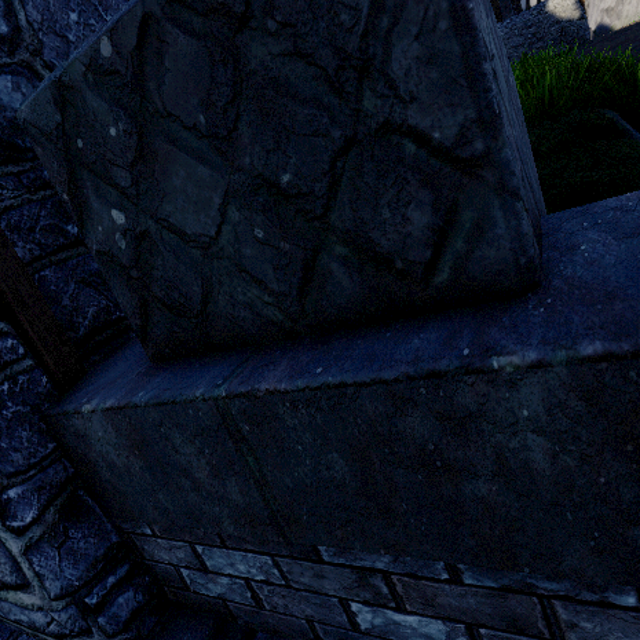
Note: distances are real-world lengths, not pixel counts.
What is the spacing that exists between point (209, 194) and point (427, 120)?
1.99ft

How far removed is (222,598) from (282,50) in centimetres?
185

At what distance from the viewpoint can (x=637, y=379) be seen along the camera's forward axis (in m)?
0.73

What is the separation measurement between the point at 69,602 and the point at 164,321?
46.3 inches

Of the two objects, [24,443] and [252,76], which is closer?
[252,76]

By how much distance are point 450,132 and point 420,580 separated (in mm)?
1094

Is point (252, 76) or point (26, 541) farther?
point (26, 541)

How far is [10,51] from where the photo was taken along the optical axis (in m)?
1.96

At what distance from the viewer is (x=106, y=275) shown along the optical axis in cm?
153

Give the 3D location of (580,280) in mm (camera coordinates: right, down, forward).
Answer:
(558, -87, 994)

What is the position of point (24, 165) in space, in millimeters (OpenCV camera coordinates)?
(-1369, -713, 1933)

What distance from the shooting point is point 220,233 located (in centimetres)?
126

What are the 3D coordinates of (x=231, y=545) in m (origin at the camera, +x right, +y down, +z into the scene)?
(-0.30, 0.77, 1.49)

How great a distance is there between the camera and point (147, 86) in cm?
113

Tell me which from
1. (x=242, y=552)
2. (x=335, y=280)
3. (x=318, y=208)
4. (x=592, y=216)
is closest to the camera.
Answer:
(x=318, y=208)

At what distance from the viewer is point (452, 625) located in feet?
3.98

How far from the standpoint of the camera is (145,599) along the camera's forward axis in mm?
1842

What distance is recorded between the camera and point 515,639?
3.73ft

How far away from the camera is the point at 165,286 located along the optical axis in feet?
4.73

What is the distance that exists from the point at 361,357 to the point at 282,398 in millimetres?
214

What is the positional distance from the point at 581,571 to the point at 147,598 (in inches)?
66.9

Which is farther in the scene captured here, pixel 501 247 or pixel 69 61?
pixel 69 61

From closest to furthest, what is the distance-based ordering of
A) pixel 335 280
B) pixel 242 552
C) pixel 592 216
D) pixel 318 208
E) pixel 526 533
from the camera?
pixel 526 533
pixel 318 208
pixel 335 280
pixel 592 216
pixel 242 552
